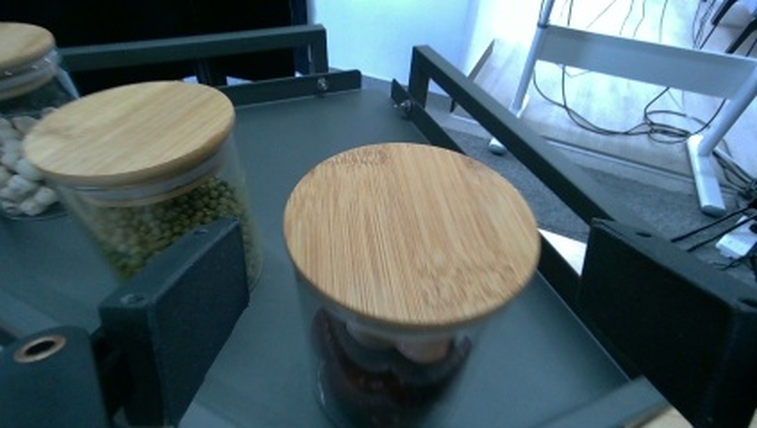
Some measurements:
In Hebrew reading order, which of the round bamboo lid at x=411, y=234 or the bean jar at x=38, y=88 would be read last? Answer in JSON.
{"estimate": "the bean jar"}
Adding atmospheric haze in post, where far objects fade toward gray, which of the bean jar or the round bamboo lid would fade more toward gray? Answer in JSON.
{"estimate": "the bean jar"}
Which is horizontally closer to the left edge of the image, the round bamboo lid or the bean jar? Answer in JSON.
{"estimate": "the bean jar"}
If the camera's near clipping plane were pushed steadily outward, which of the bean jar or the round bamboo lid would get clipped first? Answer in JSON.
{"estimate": "the round bamboo lid"}
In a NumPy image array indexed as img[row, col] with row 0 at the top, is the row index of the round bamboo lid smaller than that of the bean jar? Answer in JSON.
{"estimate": "no"}
